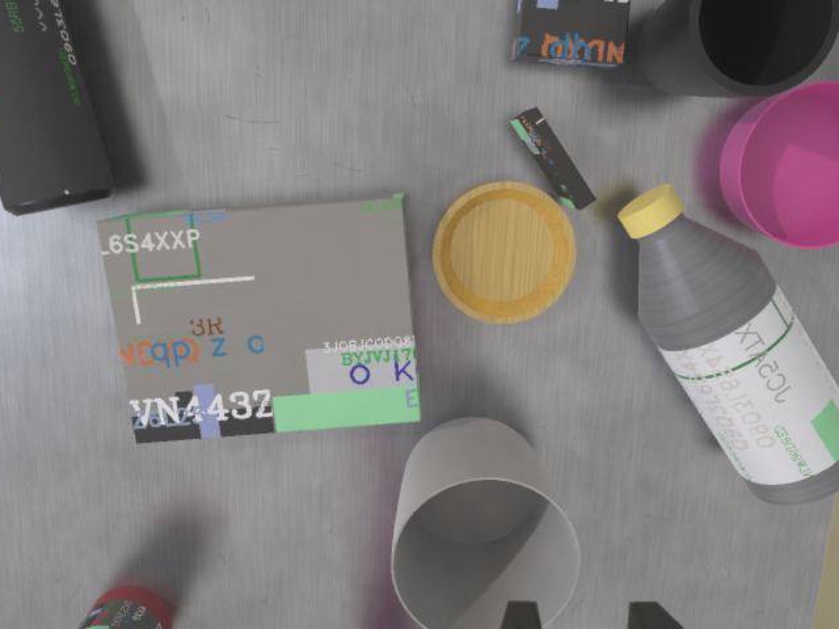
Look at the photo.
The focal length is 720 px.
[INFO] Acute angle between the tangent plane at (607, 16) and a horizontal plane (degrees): 0
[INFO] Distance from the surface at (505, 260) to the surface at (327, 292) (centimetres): 10.4
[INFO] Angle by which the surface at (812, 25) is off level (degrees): 87
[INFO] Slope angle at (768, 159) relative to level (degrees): 0
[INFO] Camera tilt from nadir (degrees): 13
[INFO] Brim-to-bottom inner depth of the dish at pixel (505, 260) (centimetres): 1.2
